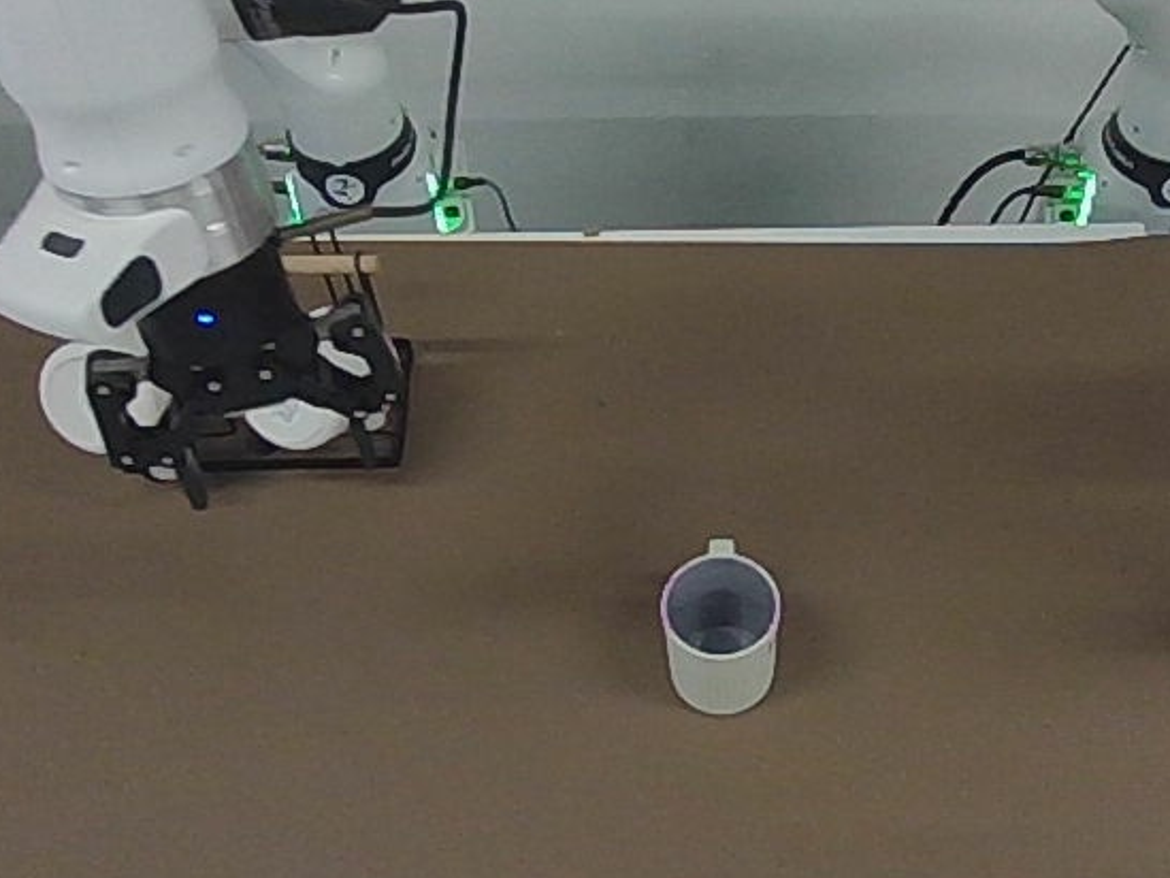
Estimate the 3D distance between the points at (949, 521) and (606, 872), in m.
0.392
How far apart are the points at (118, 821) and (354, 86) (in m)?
0.676
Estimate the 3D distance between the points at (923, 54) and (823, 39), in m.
0.148
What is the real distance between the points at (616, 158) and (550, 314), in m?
0.828
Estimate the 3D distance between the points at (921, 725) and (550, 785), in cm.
27.1
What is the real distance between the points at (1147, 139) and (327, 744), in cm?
93.5
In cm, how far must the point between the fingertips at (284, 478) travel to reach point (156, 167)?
23.0
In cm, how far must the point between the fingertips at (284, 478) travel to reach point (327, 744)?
28.0
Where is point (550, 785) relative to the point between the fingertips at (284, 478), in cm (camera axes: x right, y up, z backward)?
11.8, -21.5, -19.0
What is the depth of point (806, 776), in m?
0.931
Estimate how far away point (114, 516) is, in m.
1.049
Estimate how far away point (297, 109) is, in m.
1.218
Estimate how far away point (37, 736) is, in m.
0.938
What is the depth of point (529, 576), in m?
1.026
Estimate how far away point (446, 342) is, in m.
1.167
